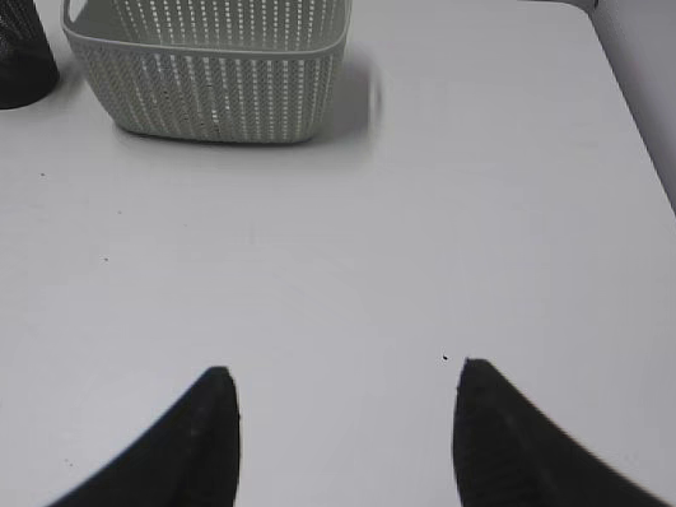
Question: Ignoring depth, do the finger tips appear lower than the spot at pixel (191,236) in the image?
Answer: Yes.

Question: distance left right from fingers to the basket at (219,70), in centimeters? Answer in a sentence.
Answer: With respect to the gripper tips, the lateral displacement of the basket at (219,70) is 8.4 cm left.

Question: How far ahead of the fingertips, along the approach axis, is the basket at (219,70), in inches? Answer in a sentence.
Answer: Projected onto the approach axis, the distance from the fingertips to the basket at (219,70) comes to 14.3 in.

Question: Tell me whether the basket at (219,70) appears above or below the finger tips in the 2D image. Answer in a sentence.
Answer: In the 2D image, the basket at (219,70) is above the finger tips.

